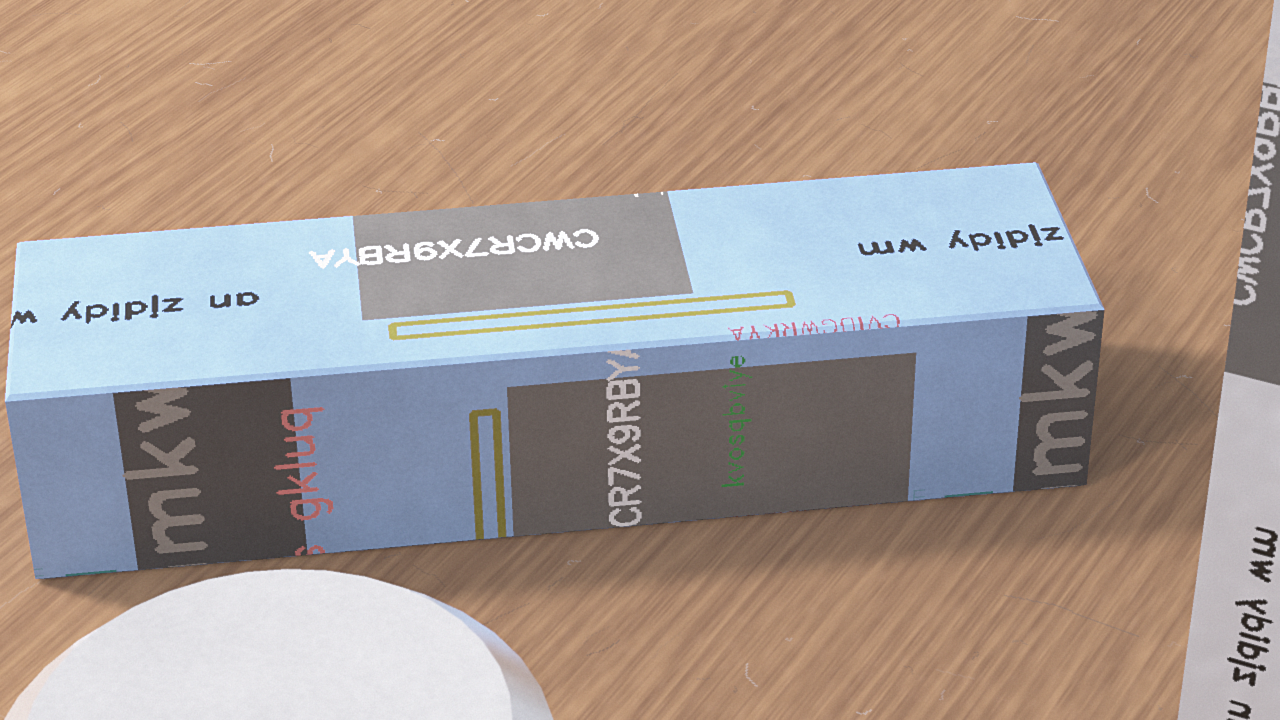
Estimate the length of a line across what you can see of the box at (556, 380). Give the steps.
Real size ≈ 5.9 cm
Edge pixels: (541, 201), (570, 531)
Apparent size = √((570 - 541)² + (531 - 201)²) = 331 px
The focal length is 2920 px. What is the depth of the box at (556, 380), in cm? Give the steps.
Distance from the camera = focal length · real size / apparent size = 2920 · 5.9 / 331 = 52.0 cm
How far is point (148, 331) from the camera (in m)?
0.48
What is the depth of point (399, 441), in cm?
48.5
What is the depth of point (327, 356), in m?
0.48
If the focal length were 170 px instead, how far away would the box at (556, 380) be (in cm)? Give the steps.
Distance from the camera = focal length · real size / apparent size = 170 · 5.9 / 331 = 3.0 cm
